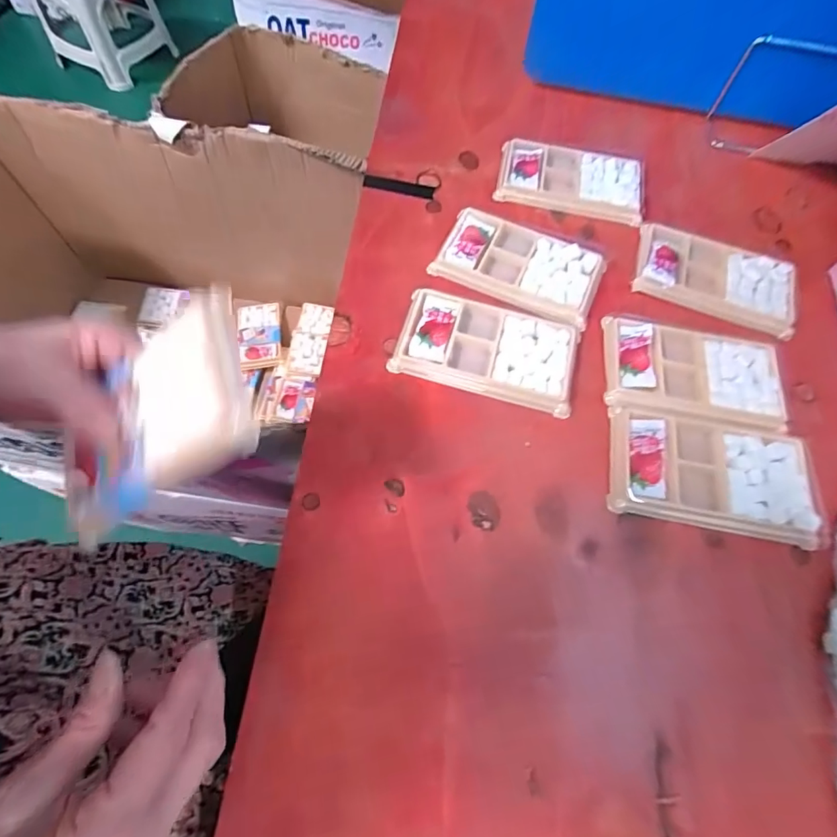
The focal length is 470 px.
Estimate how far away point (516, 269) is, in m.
0.390
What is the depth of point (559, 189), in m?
0.436
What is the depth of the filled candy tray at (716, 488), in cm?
32.4
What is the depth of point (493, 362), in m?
0.353
